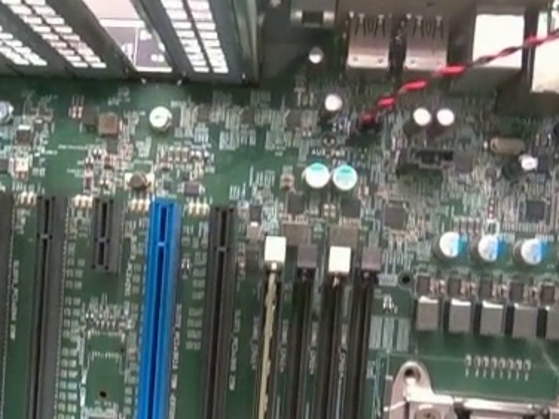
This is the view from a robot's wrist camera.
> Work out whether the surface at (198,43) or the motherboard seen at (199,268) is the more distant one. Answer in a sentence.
Between the surface at (198,43) and the motherboard seen at (199,268), the object deeper in the scene is the motherboard seen at (199,268).
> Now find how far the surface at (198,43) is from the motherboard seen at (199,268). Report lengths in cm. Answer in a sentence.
The motherboard seen at (199,268) and the surface at (198,43) sit about 7.5 centimeters from each other.
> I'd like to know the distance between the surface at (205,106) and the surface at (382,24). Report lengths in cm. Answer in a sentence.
A string stretched from the surface at (205,106) to the surface at (382,24) would measure 6.4 centimeters.
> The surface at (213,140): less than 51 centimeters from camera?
Yes
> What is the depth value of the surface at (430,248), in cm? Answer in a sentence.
Measured from the camera, the surface at (430,248) is 20.4 centimeters away.
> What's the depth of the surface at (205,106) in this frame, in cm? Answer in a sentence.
Measured from the camera, the surface at (205,106) is 20.7 centimeters away.
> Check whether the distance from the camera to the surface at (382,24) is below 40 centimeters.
Yes
